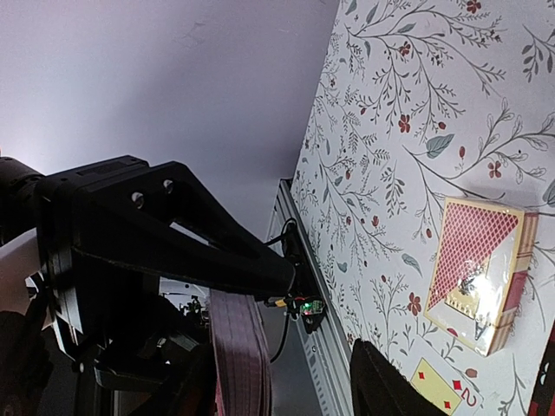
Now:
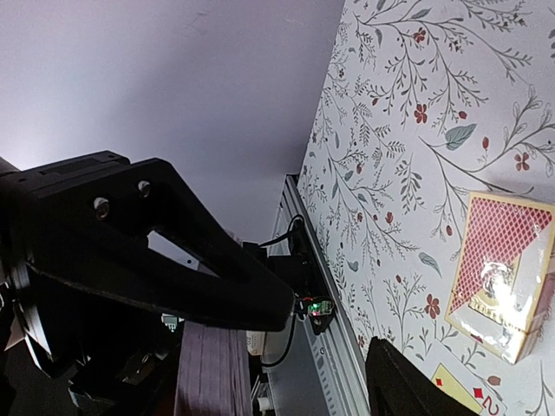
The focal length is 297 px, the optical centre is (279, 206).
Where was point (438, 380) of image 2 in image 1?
[420, 373]
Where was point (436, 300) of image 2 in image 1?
[418, 298]
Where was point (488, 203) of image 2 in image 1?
[461, 208]
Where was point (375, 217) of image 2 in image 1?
[362, 220]
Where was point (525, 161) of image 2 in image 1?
[498, 169]
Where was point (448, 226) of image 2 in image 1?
[428, 229]
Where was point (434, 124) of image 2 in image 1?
[416, 133]
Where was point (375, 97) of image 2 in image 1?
[363, 107]
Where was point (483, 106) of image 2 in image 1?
[460, 117]
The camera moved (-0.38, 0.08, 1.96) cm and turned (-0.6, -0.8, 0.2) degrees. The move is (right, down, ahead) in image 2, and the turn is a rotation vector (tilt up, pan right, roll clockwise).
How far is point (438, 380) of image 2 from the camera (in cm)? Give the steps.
In image 1: (420, 373)
Lens distortion: too large to triangulate
Estimated depth: about 18.8 cm
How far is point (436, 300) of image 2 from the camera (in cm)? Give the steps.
In image 1: (418, 298)
Lens distortion: too large to triangulate
Estimated depth: about 20.6 cm
